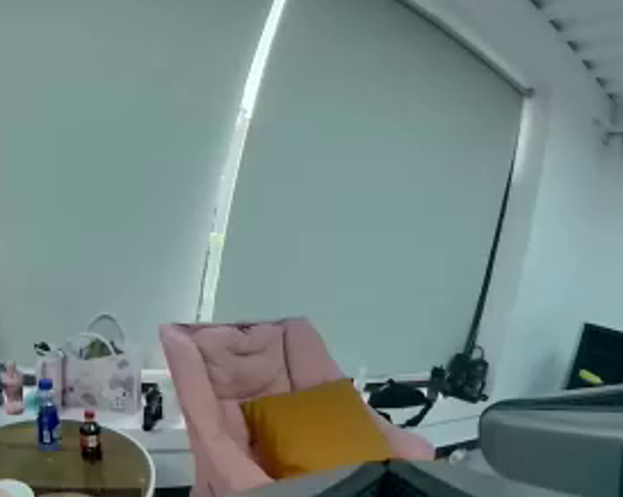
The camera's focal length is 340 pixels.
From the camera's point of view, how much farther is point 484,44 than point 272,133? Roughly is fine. Roughly 0.4 meters.
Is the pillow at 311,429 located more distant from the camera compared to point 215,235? No.
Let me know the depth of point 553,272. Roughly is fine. Roughly 2.1 meters.
